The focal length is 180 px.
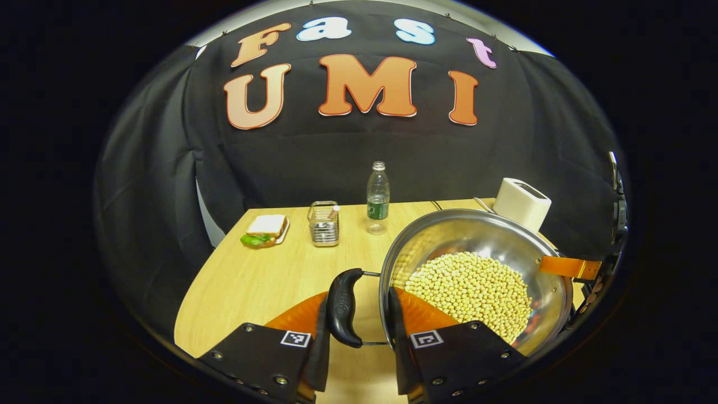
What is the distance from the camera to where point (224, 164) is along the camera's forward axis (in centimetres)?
66.7

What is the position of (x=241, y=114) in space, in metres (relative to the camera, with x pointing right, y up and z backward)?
(-0.481, 0.426, -0.531)

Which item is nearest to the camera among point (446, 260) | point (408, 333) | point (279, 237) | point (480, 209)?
point (408, 333)

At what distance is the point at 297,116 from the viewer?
1.902ft

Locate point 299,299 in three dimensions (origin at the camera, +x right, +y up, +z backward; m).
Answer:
(-0.121, -0.223, -0.312)

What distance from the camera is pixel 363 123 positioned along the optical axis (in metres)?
0.602

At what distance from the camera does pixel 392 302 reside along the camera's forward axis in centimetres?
11.0

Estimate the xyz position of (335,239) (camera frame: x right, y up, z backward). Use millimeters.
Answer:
(-62, -103, -473)

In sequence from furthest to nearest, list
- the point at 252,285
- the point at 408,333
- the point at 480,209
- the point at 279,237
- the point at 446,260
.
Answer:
the point at 480,209 > the point at 279,237 > the point at 252,285 > the point at 446,260 > the point at 408,333

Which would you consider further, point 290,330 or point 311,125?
point 311,125

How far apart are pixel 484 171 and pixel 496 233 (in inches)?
24.05

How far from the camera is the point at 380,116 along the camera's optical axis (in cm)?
57.9

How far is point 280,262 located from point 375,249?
25.6 cm

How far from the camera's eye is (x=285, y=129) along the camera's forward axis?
0.609 meters

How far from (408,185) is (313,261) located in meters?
0.516

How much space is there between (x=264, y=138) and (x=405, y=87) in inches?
23.37

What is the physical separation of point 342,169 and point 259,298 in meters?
0.592

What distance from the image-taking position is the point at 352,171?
717 millimetres

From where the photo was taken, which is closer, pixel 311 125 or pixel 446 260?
pixel 446 260

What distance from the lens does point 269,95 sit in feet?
1.659

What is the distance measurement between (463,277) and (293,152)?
720 millimetres

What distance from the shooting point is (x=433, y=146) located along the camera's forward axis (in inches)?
24.64

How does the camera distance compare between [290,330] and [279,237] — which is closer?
[290,330]
